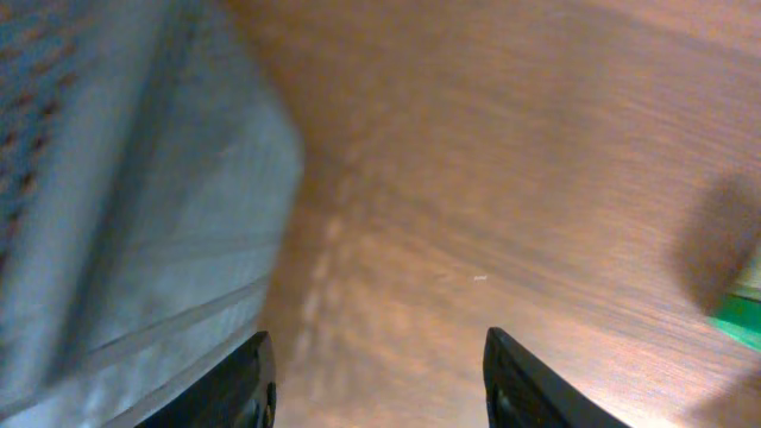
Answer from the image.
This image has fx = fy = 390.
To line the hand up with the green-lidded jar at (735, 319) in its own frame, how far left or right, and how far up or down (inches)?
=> 10.6 in to the right, 5.0 in down.
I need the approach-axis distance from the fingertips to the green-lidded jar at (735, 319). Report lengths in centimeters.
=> Approx. 15.5 cm.
